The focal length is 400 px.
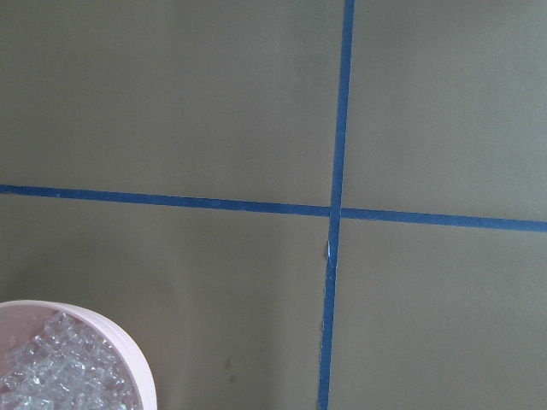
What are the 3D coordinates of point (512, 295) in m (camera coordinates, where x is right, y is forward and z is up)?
(0.227, 0.376, -0.087)

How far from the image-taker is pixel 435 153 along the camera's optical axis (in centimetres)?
39.3

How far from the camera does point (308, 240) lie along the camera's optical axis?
394 mm

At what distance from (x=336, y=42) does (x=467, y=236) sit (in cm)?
23.7

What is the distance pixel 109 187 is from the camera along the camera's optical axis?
416 millimetres

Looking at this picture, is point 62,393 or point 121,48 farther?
point 121,48

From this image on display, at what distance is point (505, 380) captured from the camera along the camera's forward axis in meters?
0.369

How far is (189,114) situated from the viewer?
41.7 centimetres

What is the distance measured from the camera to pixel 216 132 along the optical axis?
16.24 inches

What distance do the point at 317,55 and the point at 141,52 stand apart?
0.190 m

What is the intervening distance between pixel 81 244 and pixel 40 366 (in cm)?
11.9

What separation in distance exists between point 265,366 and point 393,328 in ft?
0.425

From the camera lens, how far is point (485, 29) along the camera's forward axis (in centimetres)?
40.2

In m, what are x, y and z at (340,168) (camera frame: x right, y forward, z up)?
(0.067, 0.399, 0.035)

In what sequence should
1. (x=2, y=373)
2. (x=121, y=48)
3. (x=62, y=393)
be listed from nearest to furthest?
(x=62, y=393) → (x=2, y=373) → (x=121, y=48)

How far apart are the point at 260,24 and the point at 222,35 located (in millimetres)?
42

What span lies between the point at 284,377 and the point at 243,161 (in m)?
0.218

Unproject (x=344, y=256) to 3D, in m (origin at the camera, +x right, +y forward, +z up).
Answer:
(0.069, 0.390, -0.052)

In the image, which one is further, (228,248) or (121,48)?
(121,48)

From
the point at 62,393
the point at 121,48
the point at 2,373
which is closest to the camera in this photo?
the point at 62,393

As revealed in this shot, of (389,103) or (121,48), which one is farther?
(121,48)

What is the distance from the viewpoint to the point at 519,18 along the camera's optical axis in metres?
0.400

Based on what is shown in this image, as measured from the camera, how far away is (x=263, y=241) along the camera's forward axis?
0.398m
